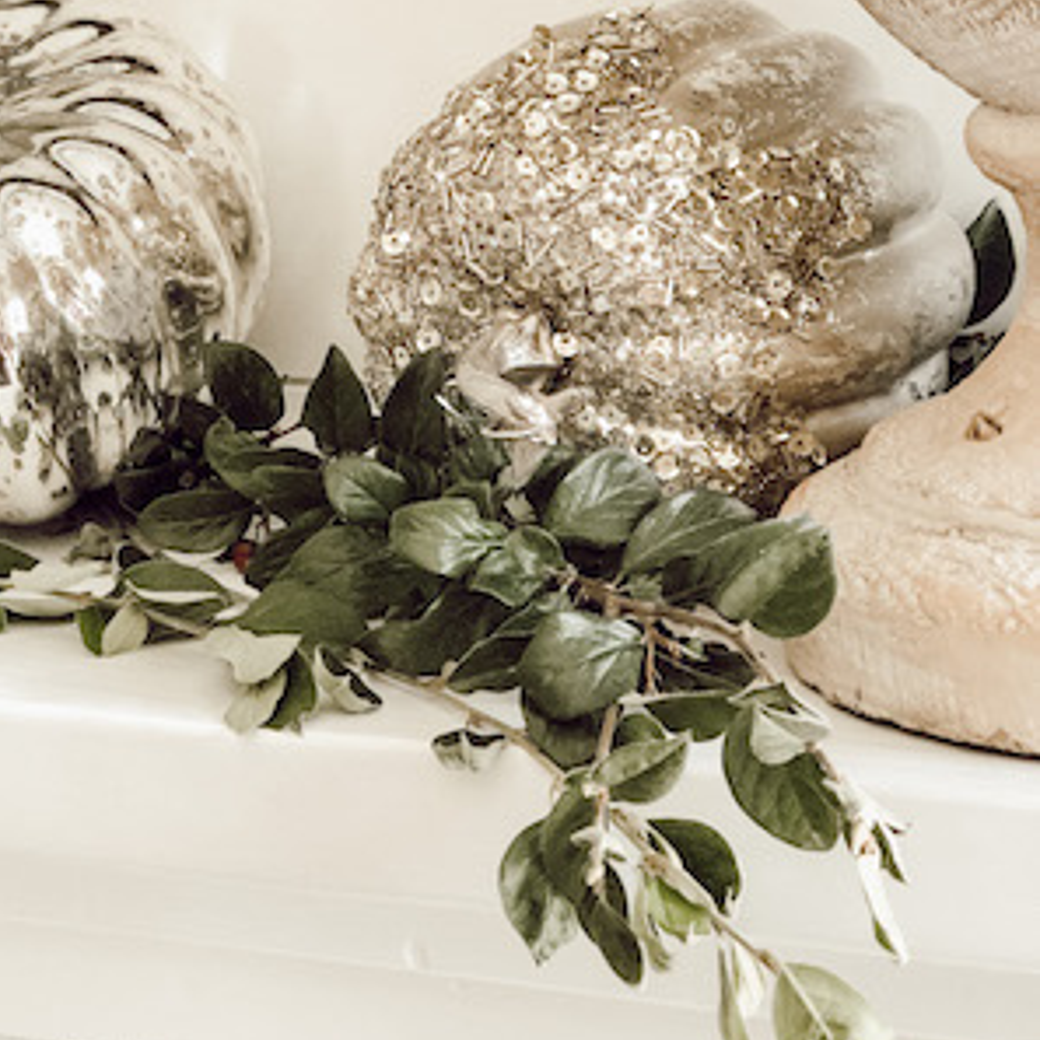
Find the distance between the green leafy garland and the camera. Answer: 967 millimetres
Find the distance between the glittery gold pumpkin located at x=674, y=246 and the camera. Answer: 1011 millimetres
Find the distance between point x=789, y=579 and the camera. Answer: 916 millimetres
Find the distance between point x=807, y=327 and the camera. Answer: 1017 millimetres
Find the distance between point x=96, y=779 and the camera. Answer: 990 millimetres
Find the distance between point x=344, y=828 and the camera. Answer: 966 millimetres
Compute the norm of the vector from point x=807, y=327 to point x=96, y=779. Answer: 233 millimetres
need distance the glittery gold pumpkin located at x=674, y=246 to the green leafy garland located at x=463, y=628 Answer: 125 millimetres
